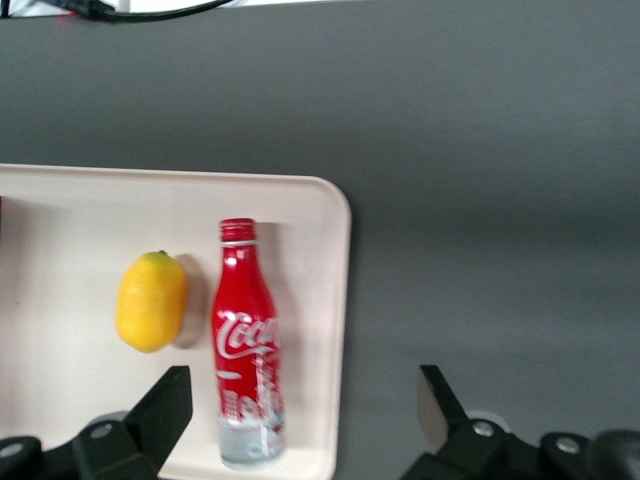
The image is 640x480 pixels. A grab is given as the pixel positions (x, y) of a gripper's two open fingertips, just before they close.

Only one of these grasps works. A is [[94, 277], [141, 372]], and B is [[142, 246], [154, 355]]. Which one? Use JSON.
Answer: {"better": "B", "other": "slips"}

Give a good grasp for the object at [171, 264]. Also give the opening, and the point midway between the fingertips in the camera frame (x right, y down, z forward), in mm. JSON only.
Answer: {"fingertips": [[149, 245], [158, 354]], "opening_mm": 90, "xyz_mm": [-140, 49, 315]}

